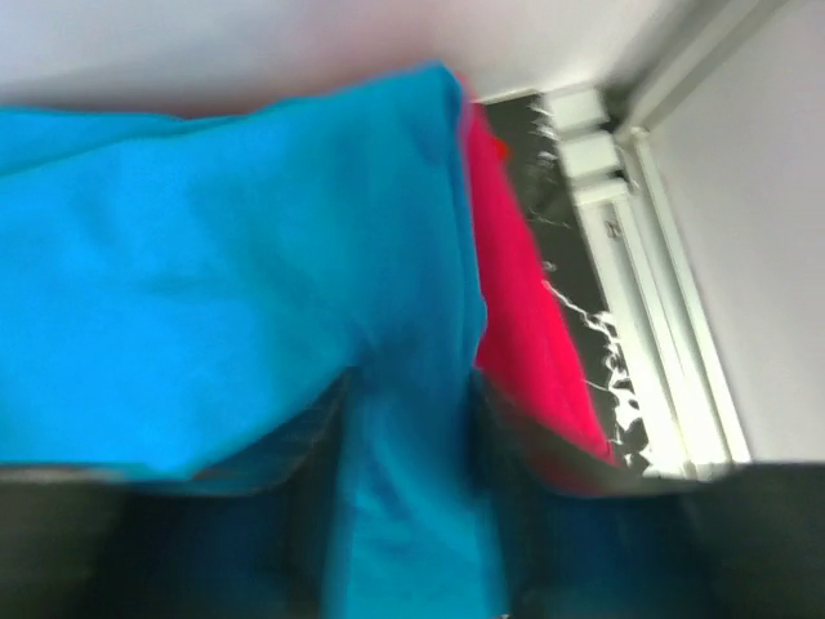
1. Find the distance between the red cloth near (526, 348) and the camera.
Looks like 19.6 cm.
